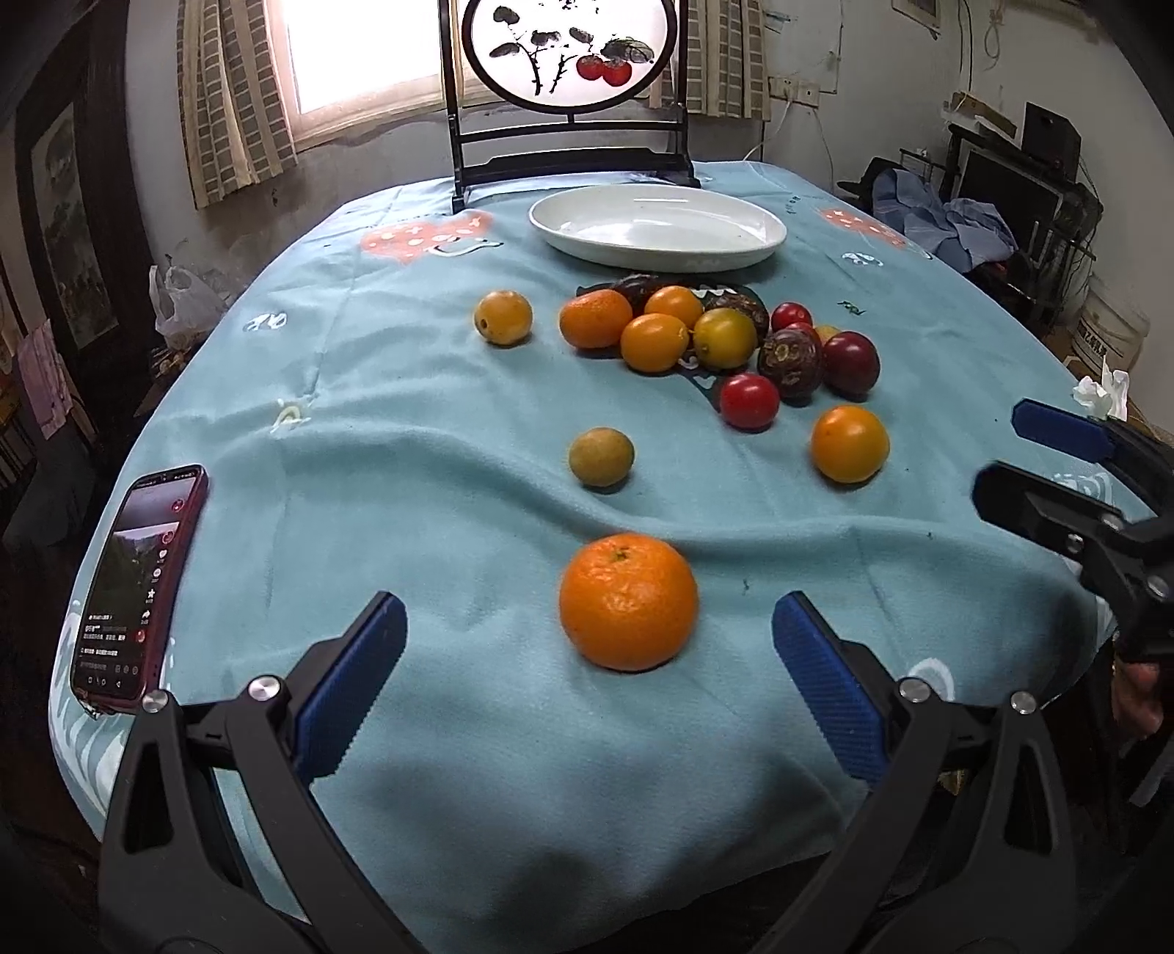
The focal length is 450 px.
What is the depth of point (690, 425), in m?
0.229
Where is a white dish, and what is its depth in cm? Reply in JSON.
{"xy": [656, 227], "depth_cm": 43.3}
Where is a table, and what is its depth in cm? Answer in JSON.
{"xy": [412, 382], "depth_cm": 26.0}
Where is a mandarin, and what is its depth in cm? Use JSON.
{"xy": [628, 601], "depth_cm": 12.7}
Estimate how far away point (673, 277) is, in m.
0.349
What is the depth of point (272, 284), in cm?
38.1
